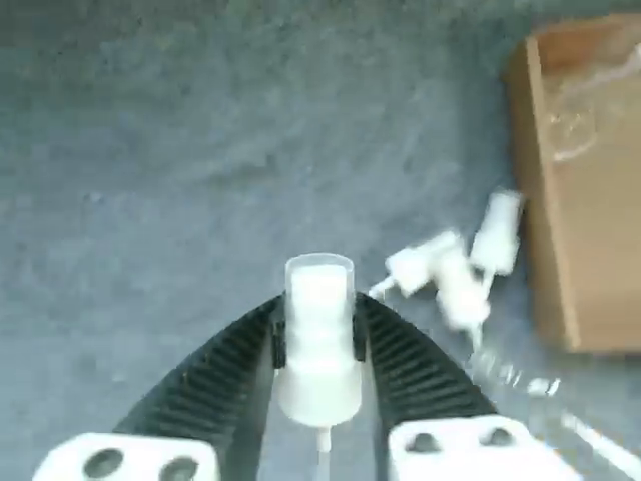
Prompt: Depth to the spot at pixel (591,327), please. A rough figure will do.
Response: 24 cm.

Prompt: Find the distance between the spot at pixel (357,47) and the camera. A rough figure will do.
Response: Estimated at 25 cm.

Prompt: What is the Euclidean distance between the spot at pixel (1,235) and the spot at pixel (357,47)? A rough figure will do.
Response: That's roughly 24 cm.

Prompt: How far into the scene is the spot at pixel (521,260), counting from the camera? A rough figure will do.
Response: Close to 24 cm.

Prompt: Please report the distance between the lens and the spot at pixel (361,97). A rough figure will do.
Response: Close to 25 cm.

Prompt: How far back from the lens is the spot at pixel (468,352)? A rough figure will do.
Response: Depth: 25 cm.

